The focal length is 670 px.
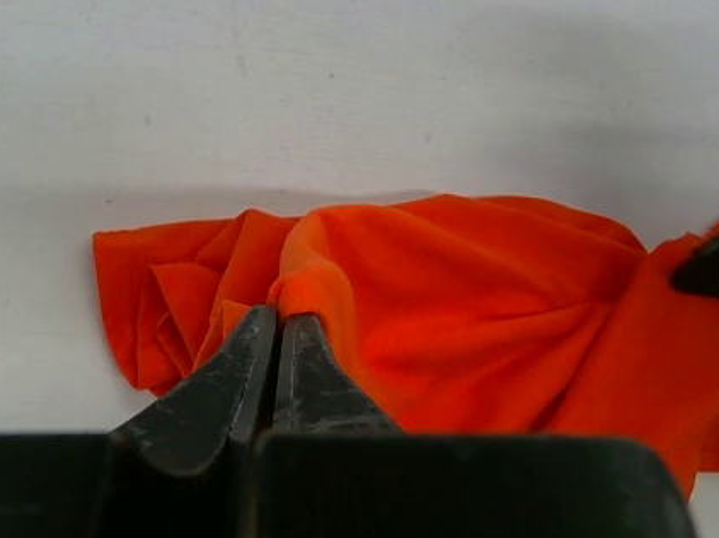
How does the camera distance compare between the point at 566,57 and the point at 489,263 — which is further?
the point at 566,57

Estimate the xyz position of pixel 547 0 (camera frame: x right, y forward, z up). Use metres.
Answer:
(0.125, 0.448, 0.178)

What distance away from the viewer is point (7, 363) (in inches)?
13.05

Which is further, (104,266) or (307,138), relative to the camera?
(307,138)

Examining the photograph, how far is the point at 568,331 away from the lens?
385mm

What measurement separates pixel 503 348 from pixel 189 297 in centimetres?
16.9

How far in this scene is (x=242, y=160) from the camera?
0.379m

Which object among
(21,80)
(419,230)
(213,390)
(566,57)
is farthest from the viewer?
(566,57)

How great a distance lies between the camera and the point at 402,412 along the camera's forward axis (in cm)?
35.8

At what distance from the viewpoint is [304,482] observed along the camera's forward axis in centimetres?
3.2

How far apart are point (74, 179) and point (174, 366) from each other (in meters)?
0.119

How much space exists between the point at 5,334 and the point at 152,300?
0.267ft

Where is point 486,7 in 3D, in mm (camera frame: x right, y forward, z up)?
(82, 435, 170)

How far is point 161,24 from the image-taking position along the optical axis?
0.378 m

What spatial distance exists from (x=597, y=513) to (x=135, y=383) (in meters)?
0.329

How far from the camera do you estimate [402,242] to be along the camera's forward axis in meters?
0.328

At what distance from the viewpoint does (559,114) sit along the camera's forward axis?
43.7 cm

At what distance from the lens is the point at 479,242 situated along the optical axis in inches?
14.79

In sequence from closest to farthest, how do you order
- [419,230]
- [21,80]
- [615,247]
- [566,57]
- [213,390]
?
[213,390], [419,230], [21,80], [615,247], [566,57]

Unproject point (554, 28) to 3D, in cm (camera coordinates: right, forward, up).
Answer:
(12.8, 44.6, 15.9)

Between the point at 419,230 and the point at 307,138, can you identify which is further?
the point at 307,138

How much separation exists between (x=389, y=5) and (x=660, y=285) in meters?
0.230

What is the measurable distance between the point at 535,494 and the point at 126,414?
1.128ft
